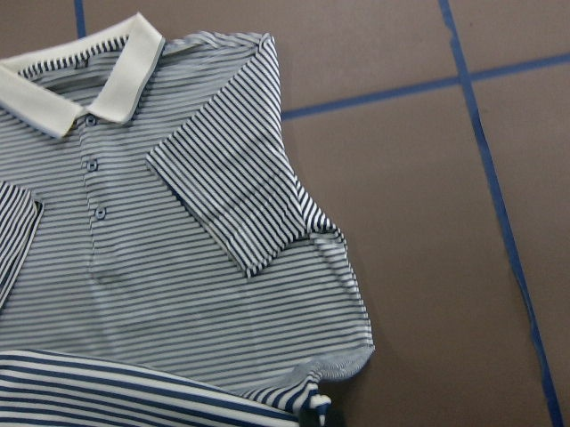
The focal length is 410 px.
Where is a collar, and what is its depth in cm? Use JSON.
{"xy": [34, 104], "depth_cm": 44.9}
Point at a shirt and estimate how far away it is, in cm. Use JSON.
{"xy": [179, 289], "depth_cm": 40.3}
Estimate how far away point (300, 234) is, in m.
0.400
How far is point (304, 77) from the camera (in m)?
0.440
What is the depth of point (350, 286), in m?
0.391
